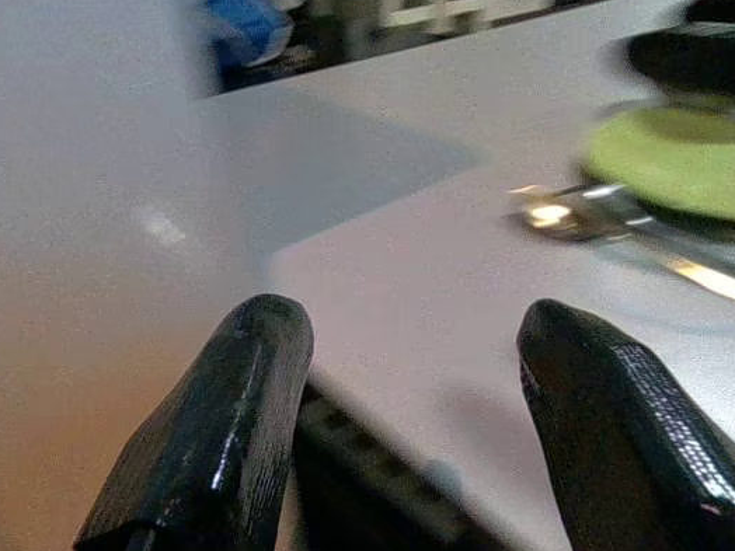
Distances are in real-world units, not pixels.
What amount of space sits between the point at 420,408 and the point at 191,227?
0.150m

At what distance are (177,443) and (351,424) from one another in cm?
21.5

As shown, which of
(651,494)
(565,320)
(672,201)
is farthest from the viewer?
(672,201)

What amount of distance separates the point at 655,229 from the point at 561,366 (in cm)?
33.6

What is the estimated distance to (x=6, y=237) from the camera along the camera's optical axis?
4.95 inches

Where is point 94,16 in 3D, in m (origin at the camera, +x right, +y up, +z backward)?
(-0.058, 0.055, -0.120)

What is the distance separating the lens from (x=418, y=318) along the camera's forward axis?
0.318m

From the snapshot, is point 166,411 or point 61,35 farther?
point 61,35

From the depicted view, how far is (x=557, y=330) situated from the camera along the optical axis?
8.8cm

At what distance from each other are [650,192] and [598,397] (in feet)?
1.224

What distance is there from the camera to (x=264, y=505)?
0.239 ft

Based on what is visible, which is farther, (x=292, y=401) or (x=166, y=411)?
(x=292, y=401)

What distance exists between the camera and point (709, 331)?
29.2cm

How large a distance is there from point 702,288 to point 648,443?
305mm

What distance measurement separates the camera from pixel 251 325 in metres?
0.082

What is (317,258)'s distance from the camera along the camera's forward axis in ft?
1.235

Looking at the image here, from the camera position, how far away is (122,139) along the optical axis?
0.442 feet

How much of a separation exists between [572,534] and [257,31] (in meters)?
0.912

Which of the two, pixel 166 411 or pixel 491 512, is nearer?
pixel 166 411

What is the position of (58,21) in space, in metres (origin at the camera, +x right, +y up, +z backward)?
(-0.064, 0.052, -0.116)

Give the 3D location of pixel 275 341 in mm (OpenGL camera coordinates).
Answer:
(-13, -9, -80)

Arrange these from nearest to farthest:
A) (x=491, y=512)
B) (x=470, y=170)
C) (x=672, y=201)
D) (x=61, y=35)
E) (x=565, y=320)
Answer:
(x=565, y=320), (x=61, y=35), (x=491, y=512), (x=672, y=201), (x=470, y=170)

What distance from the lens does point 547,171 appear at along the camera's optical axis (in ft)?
1.521
